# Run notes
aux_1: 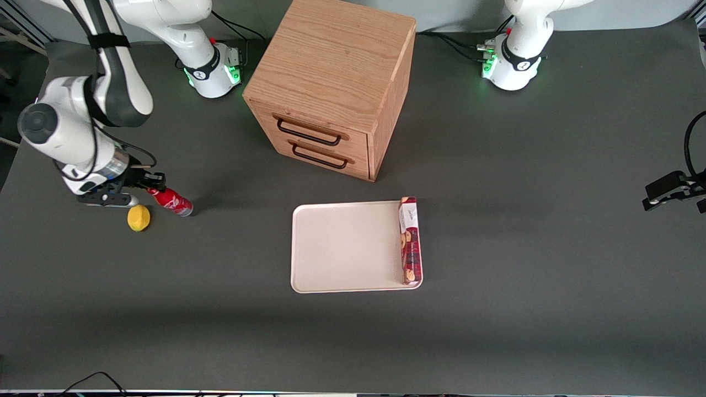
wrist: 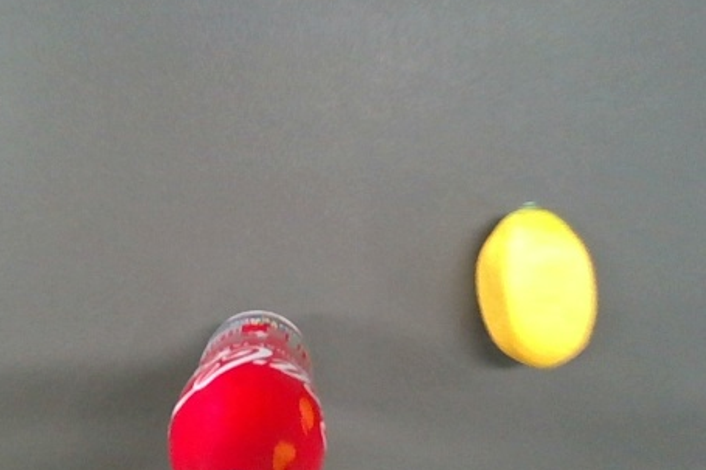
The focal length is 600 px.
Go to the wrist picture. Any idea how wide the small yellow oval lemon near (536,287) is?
About 61 mm.
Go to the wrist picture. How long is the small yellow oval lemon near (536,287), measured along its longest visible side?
About 89 mm.
